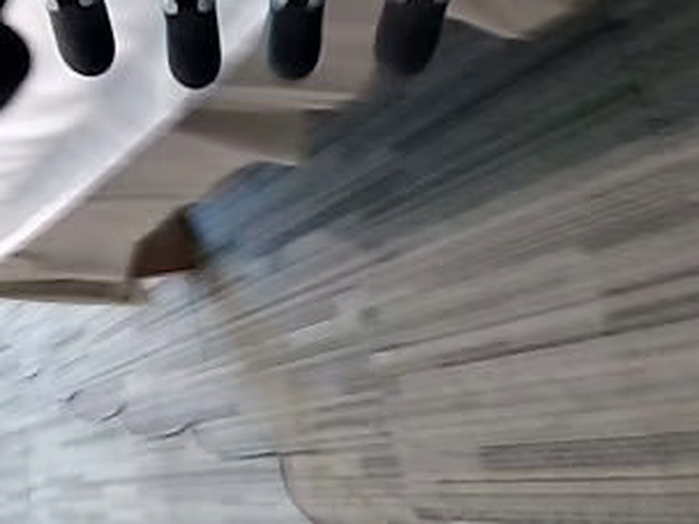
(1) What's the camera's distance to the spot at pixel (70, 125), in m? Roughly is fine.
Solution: approx. 0.46 metres
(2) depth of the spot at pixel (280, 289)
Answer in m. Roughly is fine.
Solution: approx. 1.12 metres
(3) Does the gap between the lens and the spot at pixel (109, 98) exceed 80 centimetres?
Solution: no
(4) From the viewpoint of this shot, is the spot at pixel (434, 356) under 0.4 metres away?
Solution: no
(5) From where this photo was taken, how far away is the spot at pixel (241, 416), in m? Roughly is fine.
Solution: approx. 1.23 metres
